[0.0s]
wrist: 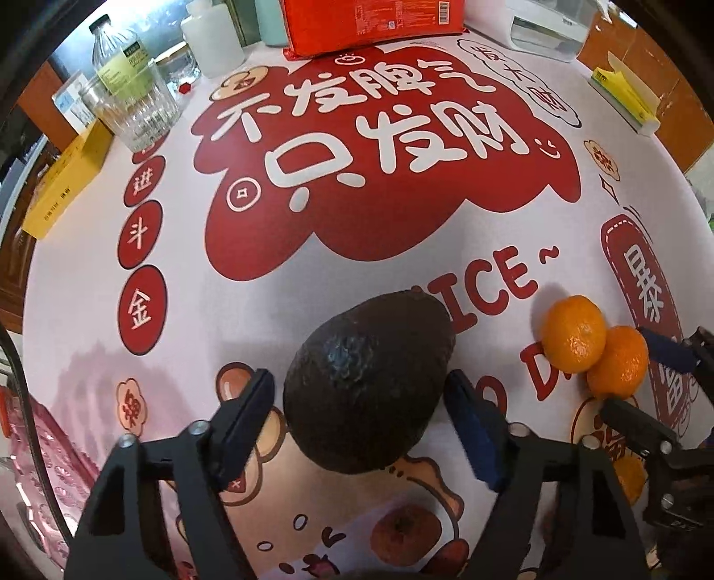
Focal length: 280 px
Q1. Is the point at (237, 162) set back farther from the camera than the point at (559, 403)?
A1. Yes

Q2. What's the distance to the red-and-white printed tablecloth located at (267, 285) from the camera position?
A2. Looks like 14.3 cm.

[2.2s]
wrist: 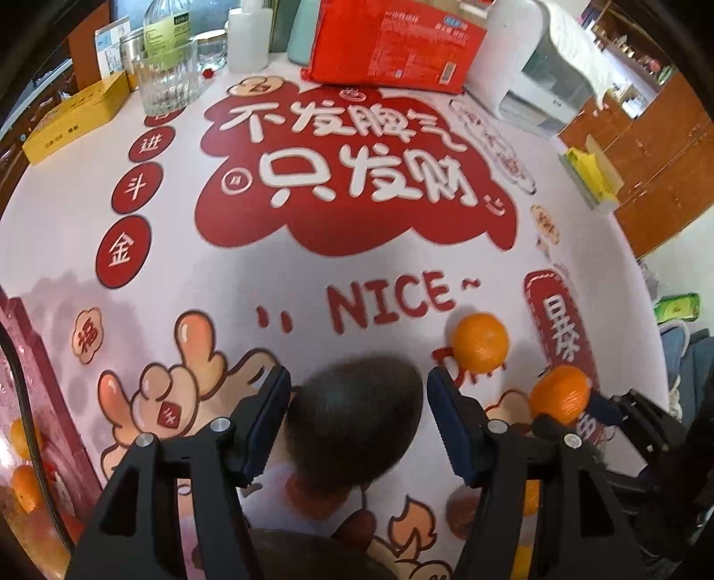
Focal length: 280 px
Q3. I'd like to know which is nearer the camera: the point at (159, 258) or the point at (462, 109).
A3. The closer one is the point at (159, 258).

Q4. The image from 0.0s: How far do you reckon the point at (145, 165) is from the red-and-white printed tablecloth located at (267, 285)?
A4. About 21.0 cm, straight-line.

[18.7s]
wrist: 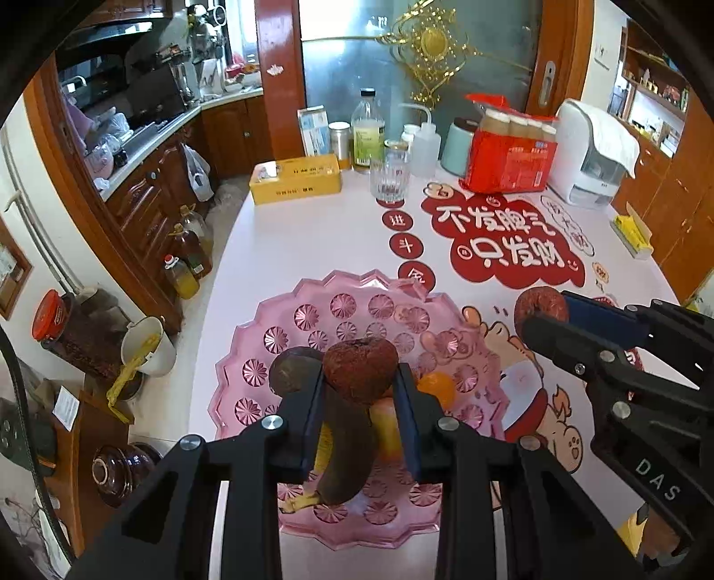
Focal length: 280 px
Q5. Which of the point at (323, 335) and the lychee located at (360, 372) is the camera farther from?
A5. The point at (323, 335) is further.

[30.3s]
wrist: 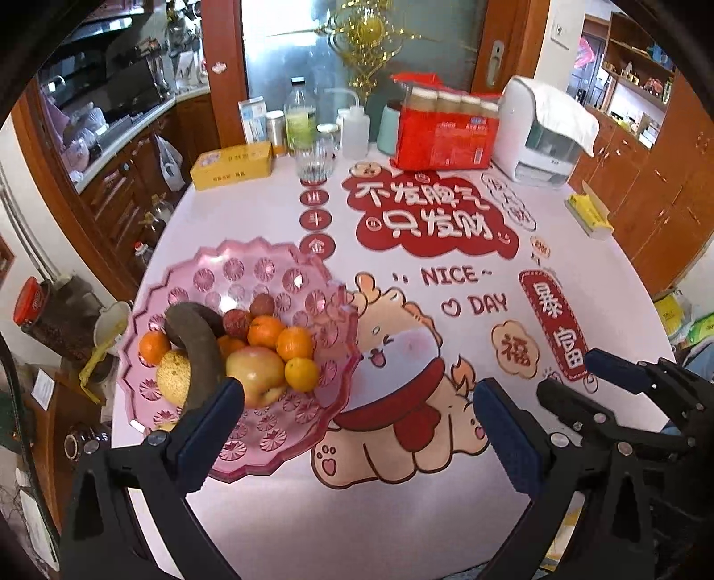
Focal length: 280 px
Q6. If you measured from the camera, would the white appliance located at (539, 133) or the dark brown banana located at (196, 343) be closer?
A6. The dark brown banana, I think.

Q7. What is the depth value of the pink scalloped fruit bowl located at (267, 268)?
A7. The pink scalloped fruit bowl located at (267, 268) sits about 32.6 cm away.

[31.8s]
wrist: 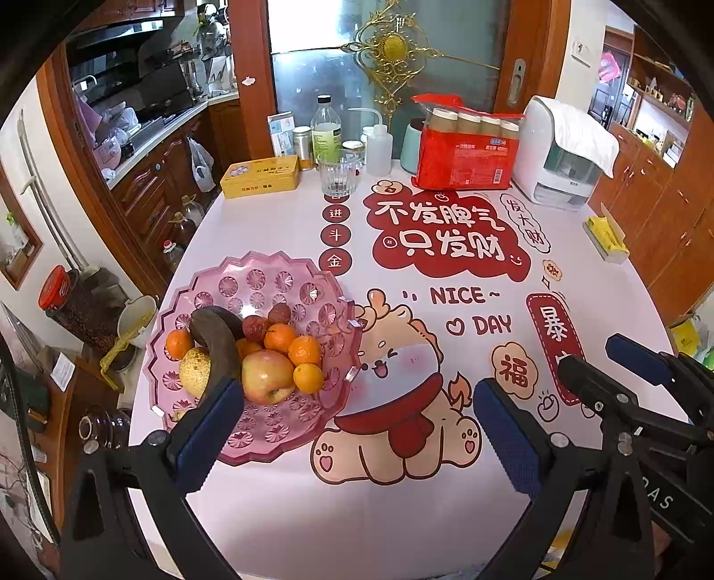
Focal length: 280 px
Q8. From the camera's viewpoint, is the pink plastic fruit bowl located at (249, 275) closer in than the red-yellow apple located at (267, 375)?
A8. No

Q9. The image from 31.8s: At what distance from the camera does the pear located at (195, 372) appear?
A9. About 25.9 cm from the camera.

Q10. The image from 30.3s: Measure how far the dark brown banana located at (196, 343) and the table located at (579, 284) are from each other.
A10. ~62.4 cm

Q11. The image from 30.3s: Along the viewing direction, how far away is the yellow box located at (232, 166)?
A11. Close to 48.7 cm.

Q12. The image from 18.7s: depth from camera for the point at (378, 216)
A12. It's 47.6 cm away.

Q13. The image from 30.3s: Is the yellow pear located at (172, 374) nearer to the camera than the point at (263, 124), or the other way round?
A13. The yellow pear located at (172, 374) is closest.

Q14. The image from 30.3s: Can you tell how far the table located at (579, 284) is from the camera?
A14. I'd say 40.9 cm.

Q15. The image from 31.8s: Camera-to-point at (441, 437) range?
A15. The depth is 29.0 cm.

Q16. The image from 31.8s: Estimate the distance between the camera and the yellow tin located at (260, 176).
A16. 54.5 cm or so.

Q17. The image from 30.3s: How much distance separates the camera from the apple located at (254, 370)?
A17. About 23.4 cm from the camera.

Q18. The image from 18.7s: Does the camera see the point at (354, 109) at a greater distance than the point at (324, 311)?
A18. Yes

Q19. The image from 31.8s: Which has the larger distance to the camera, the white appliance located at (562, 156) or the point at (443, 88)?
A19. That's the point at (443, 88).

